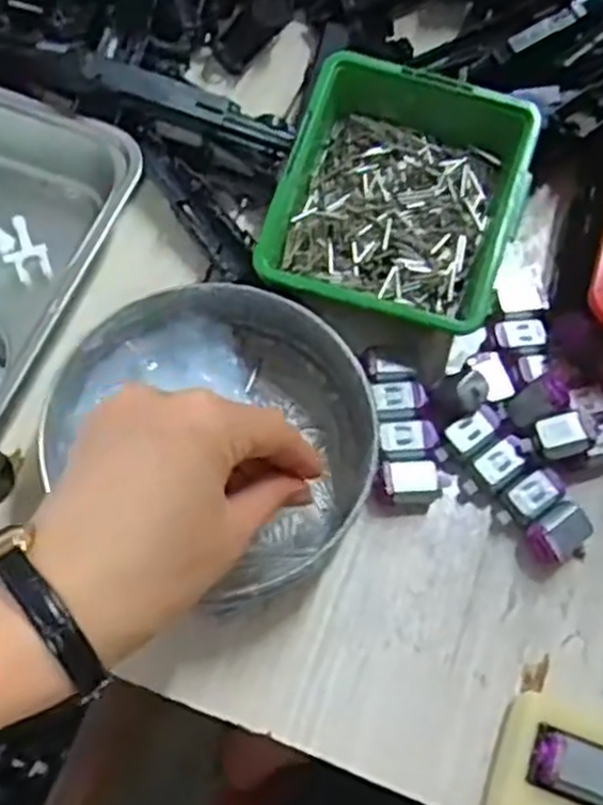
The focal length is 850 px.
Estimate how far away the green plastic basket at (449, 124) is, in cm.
41.7
